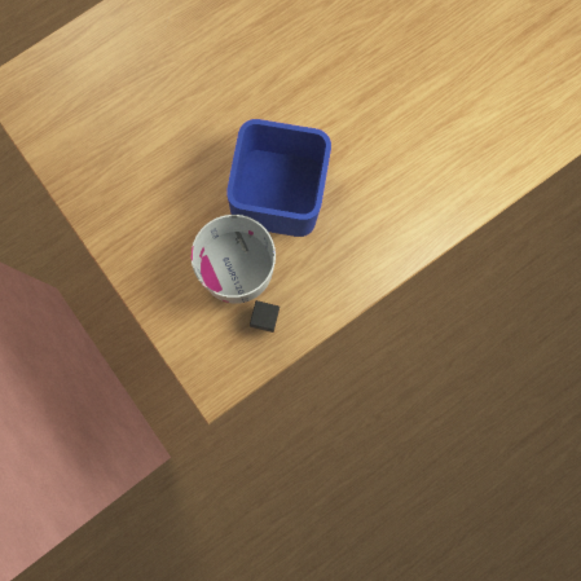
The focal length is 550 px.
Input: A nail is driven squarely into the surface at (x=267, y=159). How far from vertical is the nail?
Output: approx. 1 deg
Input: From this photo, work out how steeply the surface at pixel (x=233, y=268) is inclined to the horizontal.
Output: approx. 0 deg
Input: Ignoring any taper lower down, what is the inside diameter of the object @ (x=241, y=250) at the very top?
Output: approx. 4 inches
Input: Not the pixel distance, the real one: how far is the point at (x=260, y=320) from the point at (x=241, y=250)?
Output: approx. 4 inches
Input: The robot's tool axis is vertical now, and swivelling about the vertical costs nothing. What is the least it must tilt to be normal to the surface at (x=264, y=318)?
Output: approx. 1 deg
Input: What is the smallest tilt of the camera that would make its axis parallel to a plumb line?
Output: approx. 10 deg
